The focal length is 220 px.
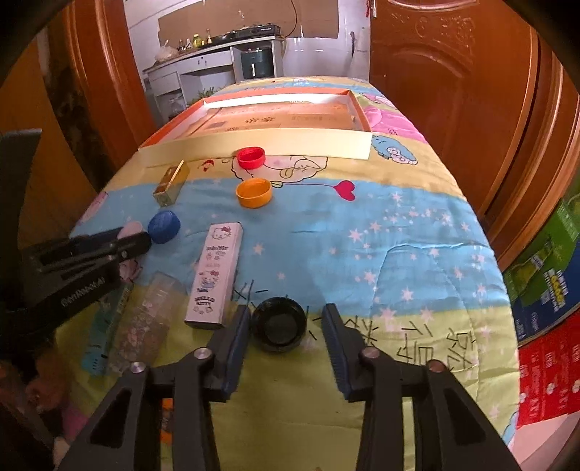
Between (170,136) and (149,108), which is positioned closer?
(170,136)

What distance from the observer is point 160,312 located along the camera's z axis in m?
0.118

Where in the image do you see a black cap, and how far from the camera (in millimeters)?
(278, 328), 122 millimeters

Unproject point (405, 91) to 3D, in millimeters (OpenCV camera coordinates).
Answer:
(455, -625, 601)

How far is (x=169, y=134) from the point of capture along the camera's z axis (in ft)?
0.943

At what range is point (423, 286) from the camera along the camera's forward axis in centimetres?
13.0

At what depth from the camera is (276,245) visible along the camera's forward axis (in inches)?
6.22

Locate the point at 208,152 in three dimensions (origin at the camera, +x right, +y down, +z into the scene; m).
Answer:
(-0.096, -0.121, 0.236)

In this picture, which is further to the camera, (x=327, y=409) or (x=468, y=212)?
(x=468, y=212)

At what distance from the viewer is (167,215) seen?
0.170m

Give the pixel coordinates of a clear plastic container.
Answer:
(144, 319)

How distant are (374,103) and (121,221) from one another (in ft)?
1.567

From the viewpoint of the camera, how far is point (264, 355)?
4.50 inches

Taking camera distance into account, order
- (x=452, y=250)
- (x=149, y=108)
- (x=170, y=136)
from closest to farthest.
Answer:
1. (x=452, y=250)
2. (x=170, y=136)
3. (x=149, y=108)

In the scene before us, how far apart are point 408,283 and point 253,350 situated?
107 mm

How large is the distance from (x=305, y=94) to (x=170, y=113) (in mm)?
2050

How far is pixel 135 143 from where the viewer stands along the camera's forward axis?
320mm

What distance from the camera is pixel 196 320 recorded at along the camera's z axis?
118mm

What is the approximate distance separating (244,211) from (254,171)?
0.197 ft
